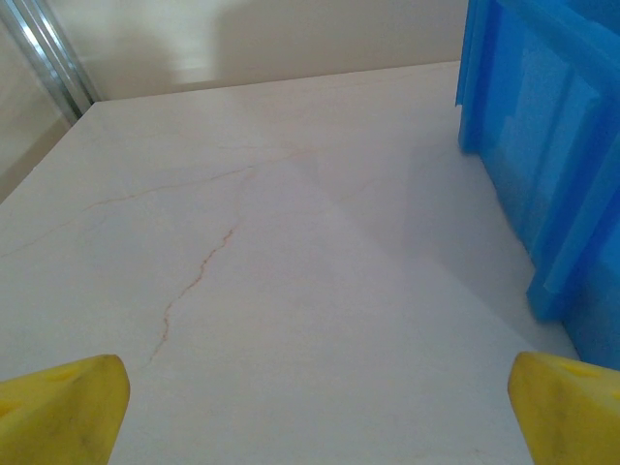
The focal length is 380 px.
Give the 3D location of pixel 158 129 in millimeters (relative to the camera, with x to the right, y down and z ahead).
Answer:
(-146, -99, 365)

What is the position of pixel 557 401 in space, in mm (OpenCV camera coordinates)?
(50, 34, 76)

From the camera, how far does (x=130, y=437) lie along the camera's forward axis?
0.536 ft

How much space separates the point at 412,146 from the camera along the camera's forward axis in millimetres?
287

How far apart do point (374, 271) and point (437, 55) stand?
0.318 m

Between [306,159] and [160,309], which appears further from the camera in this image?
[306,159]

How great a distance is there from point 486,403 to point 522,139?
12.4 cm

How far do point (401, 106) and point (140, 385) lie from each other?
286mm

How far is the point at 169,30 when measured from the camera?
410mm

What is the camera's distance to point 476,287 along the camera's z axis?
19.3cm

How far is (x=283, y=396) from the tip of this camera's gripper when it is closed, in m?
0.084

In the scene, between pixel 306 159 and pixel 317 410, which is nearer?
pixel 317 410

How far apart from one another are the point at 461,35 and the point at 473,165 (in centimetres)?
22.0

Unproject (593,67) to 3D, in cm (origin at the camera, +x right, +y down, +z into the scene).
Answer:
(9.0, -5.2, 11.9)

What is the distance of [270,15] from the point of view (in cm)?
39.7

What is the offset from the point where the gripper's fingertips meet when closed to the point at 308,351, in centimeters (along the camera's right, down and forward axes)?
(-0.2, 2.2, 8.7)

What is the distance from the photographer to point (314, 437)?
0.154 metres

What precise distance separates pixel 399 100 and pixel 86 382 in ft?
1.069

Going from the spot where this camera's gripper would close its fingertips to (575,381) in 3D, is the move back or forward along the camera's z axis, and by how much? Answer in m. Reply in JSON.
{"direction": "back", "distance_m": 0.020}

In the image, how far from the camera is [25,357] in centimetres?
20.0

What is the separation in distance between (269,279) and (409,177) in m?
0.120

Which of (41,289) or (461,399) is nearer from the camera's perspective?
(461,399)

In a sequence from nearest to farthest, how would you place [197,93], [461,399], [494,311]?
[461,399], [494,311], [197,93]

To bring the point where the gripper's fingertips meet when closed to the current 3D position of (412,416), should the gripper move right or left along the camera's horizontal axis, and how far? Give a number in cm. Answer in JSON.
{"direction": "right", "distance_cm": 4.0}

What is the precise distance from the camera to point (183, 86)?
451mm

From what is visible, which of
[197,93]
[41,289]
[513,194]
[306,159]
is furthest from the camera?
[197,93]

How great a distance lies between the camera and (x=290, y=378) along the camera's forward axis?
0.565ft
